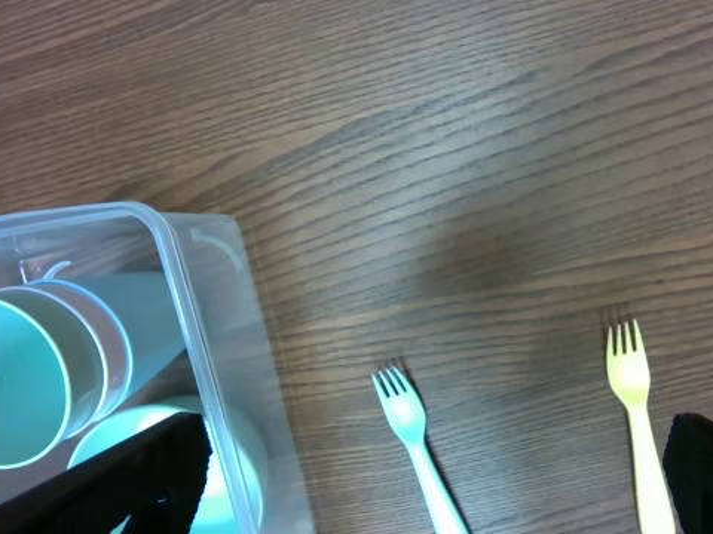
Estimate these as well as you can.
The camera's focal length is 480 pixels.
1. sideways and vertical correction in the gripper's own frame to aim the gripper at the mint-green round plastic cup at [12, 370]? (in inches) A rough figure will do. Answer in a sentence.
Aligning the claw with the mint-green round plastic cup at [12, 370] in the gripper's frame takes 7 in left and 2 in down.
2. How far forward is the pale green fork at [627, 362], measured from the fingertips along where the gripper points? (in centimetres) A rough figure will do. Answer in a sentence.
Along the tool axis, the pale green fork at [627, 362] sits beyond the tool tip by 18 cm.
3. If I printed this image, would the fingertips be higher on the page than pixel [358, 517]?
Yes.
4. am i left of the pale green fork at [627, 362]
yes
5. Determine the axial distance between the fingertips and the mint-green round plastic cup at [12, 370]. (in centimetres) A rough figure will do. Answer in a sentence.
The gripper's remaining advance to be level with the mint-green round plastic cup at [12, 370] is 10 cm.
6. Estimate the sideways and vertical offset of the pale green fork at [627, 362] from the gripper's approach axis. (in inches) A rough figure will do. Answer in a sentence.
In the end effector's frame, pointing the fingers straight at the pale green fork at [627, 362] calls for a shift of 5 in right and 4 in down.
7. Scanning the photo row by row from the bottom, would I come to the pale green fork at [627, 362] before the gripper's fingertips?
No.
